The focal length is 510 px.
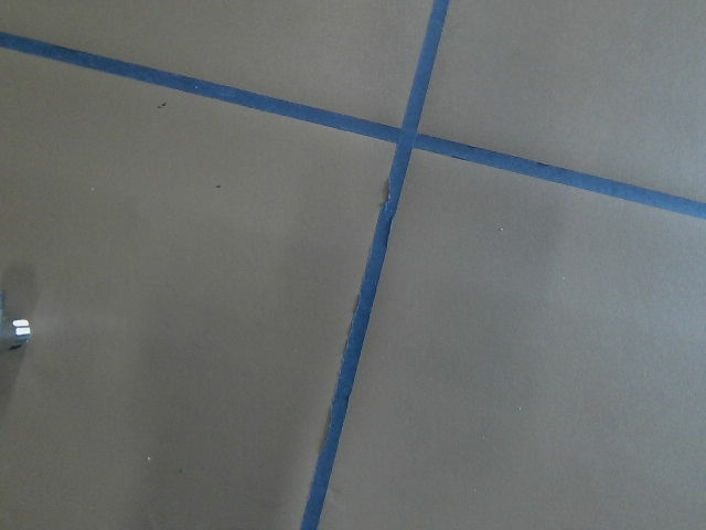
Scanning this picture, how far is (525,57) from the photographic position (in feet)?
1.11

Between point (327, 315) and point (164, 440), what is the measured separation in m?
0.13

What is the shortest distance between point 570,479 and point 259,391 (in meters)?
0.20

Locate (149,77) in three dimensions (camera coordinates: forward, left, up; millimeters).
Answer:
(335, 135, 122)

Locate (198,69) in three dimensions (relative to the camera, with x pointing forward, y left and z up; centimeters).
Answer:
(33.6, 10.3, 12.8)

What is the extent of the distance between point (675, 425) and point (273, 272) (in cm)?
27.4

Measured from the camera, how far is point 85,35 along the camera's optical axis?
33.7 cm

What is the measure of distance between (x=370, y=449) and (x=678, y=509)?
199 millimetres

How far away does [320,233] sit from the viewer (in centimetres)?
32.9

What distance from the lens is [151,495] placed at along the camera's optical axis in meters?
0.32

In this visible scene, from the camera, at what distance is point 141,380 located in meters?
0.32

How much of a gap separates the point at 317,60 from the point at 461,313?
0.626ft

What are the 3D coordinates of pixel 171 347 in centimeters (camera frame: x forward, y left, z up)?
(32.3, 11.6, -5.3)

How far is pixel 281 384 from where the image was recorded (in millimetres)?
322

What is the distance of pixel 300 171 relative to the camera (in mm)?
332

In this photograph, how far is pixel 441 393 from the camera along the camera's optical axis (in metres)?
0.32

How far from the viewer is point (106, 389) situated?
321 millimetres

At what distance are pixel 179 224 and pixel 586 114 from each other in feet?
0.91
